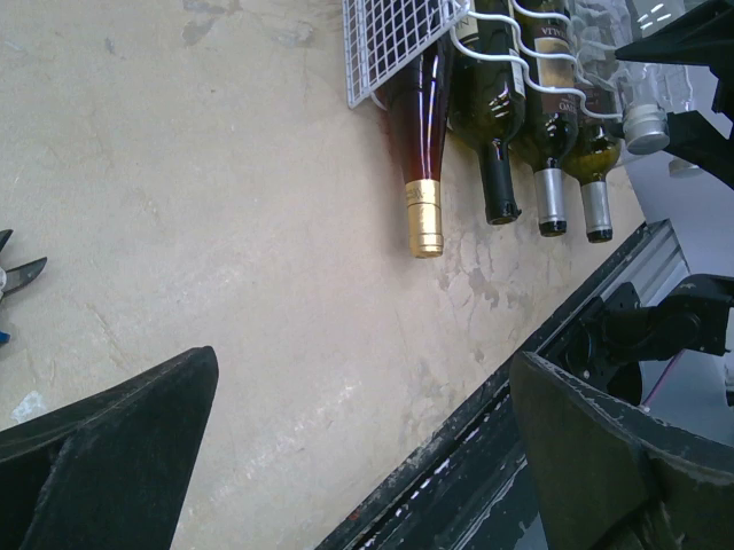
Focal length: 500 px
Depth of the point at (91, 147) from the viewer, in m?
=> The camera is 0.317 m from the point at (91, 147).
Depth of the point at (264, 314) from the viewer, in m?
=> The camera is 0.361 m from the point at (264, 314).
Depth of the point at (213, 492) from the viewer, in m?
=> The camera is 0.318 m from the point at (213, 492).
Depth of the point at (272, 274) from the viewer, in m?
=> The camera is 0.371 m from the point at (272, 274).
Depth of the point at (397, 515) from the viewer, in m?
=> The camera is 0.390 m from the point at (397, 515).
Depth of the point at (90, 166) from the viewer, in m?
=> The camera is 0.315 m from the point at (90, 166).
